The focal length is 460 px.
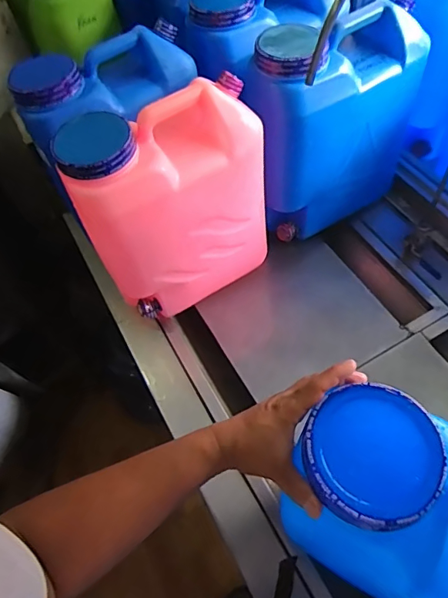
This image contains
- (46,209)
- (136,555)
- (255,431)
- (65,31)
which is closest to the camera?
(255,431)

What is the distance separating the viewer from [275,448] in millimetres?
427

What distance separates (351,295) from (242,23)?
1.816 ft

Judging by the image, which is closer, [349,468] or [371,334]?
[349,468]

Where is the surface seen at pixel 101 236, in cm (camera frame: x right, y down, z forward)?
(-20.3, -10.4, 75.7)

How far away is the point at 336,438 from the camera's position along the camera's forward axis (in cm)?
40.5

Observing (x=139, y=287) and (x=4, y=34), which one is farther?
(x=4, y=34)

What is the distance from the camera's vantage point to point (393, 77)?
783 millimetres

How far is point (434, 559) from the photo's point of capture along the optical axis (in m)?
0.40

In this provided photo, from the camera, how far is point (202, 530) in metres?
1.29

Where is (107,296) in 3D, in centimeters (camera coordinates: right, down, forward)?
(-25.5, -0.6, 99.7)

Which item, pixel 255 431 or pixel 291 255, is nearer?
pixel 255 431

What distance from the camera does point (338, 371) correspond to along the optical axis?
1.442 ft

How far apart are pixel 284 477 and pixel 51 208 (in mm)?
968

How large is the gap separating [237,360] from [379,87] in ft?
1.81

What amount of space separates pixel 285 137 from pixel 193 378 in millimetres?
475

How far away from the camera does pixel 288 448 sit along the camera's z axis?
0.43 meters

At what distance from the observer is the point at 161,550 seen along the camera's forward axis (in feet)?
4.18

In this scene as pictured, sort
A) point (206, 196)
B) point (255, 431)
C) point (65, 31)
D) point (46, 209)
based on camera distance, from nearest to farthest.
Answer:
point (255, 431) < point (206, 196) < point (65, 31) < point (46, 209)

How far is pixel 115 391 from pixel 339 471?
3.307ft

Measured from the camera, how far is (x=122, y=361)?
1.28 m

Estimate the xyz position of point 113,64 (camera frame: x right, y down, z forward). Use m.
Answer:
(-0.194, -0.412, 0.801)

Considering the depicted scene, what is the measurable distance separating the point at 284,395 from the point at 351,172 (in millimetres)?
593
